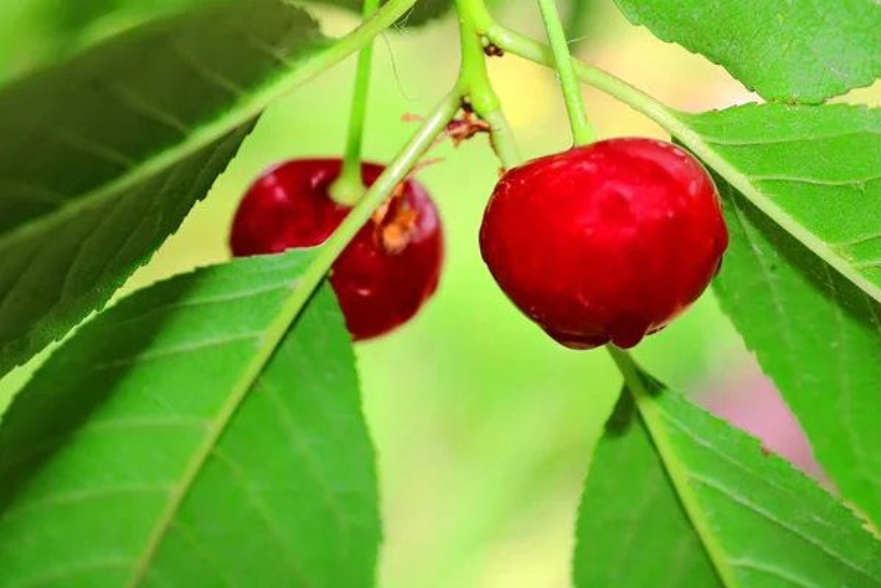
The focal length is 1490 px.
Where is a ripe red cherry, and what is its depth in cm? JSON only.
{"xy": [604, 238], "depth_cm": 12.2}
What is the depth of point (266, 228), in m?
0.160
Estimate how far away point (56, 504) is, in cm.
13.7
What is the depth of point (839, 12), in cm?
13.7
